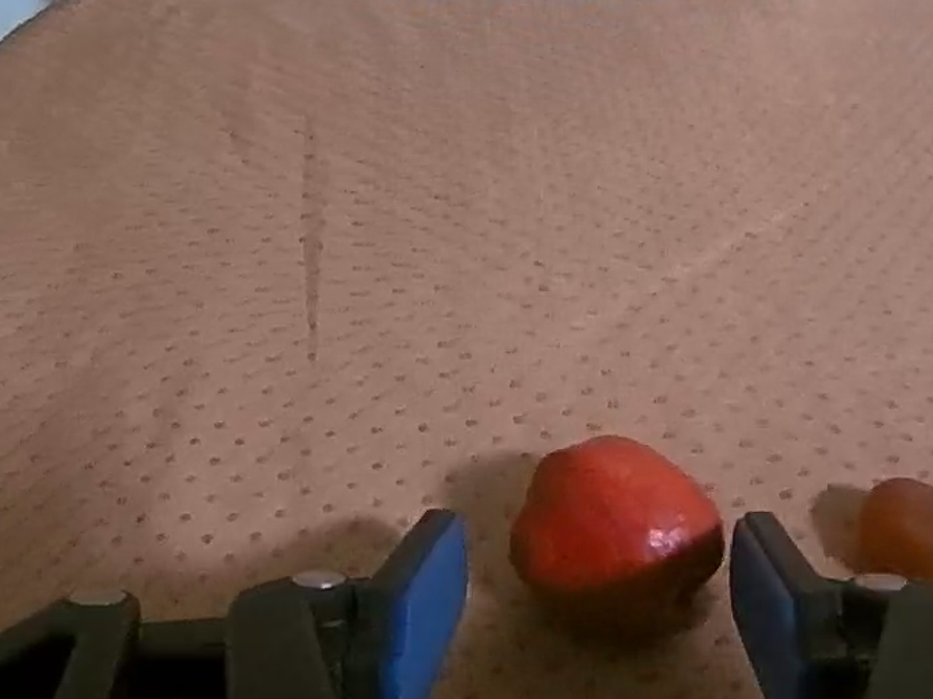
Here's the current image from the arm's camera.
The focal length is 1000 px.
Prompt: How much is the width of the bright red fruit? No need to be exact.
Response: Approximately 0.03 m.

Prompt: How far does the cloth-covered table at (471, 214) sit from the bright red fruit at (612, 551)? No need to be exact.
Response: Approximately 0.13 m.

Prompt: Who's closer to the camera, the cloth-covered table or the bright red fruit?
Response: The bright red fruit.

